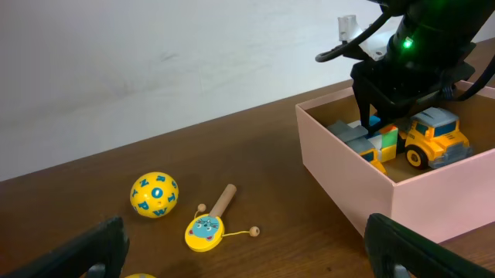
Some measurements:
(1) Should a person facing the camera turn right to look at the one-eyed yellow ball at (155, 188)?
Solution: Yes.
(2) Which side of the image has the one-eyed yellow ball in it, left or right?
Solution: Left.
